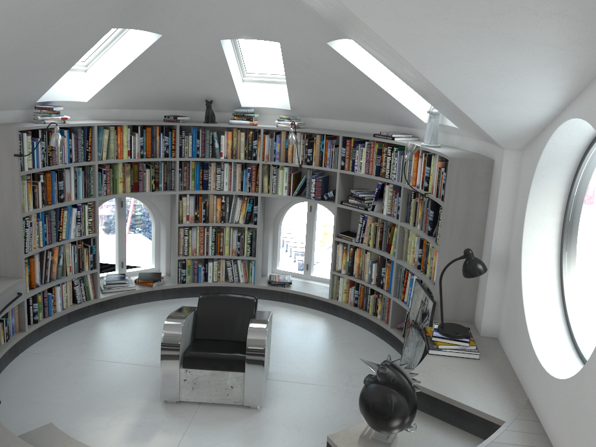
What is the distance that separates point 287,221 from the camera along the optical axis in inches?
1157

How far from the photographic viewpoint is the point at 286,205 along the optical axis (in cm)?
704

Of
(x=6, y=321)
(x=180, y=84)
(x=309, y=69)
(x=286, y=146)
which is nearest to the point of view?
(x=6, y=321)

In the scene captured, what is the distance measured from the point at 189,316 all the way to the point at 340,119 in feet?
9.45

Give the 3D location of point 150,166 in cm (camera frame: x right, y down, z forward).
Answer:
(-162, -63, 630)

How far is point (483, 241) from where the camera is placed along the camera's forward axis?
4.64 m

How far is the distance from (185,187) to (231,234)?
2.53 ft

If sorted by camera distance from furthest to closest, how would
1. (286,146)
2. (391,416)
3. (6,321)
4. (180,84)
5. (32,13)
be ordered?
(286,146) → (180,84) → (6,321) → (32,13) → (391,416)

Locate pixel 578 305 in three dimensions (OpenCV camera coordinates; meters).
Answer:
(7.61, 2.21, 15.64)

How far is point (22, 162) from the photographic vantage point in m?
5.07

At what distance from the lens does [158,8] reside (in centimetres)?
471

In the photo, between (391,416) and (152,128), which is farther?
(152,128)

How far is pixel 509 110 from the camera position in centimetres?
346

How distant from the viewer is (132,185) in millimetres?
6256

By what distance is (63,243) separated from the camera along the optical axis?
5.66 m

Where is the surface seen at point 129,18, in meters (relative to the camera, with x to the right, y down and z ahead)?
(-1.38, -1.69, 4.64)

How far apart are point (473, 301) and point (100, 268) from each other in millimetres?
11689

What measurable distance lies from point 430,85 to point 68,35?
2.77 meters

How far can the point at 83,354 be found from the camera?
210 inches

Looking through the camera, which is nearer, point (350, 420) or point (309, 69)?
point (350, 420)

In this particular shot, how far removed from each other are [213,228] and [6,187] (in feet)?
7.64

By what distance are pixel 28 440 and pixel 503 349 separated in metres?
3.38

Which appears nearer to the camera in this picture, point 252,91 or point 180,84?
point 180,84
